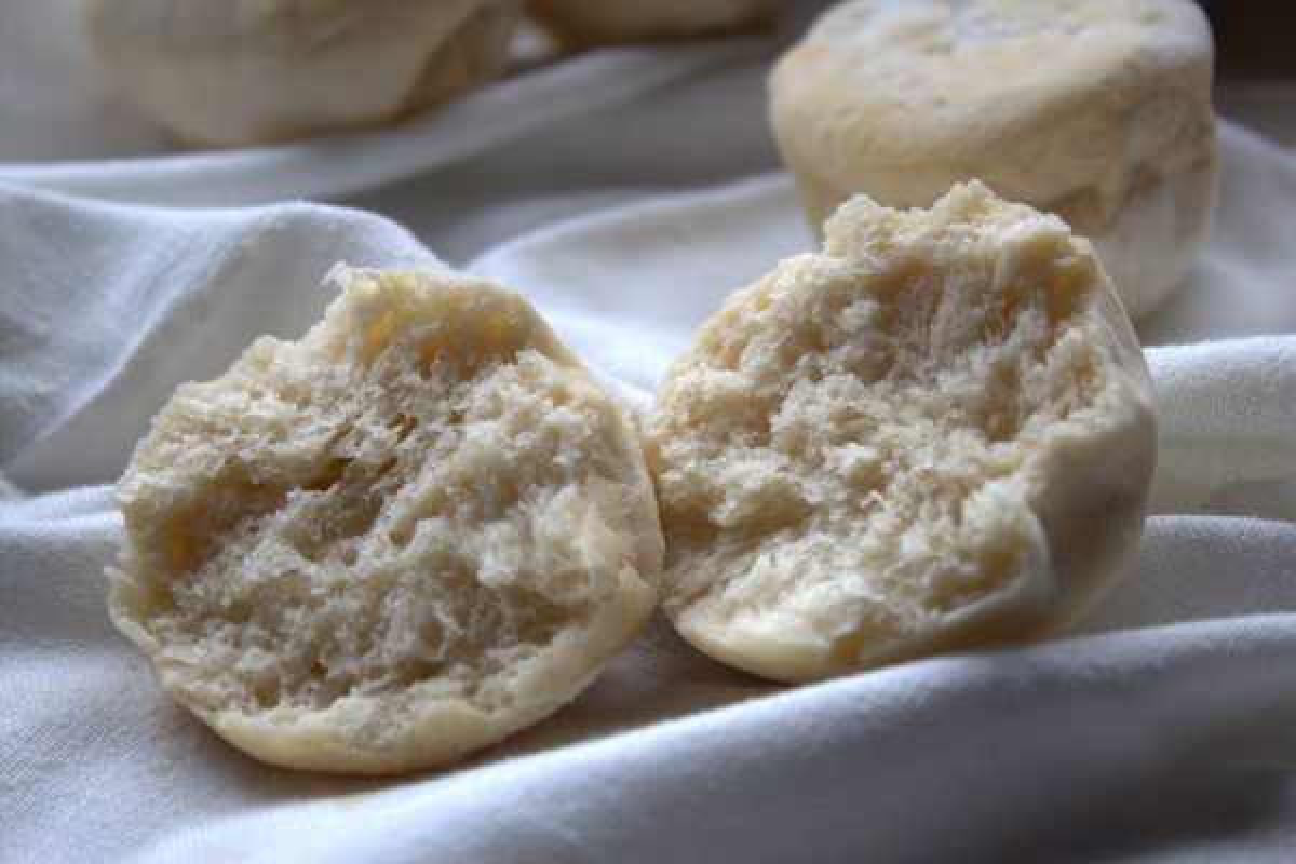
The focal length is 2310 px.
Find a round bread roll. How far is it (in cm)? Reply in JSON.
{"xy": [387, 530], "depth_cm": 25.6}
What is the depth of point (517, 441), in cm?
25.4
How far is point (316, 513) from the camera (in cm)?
26.1
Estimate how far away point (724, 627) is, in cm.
24.8
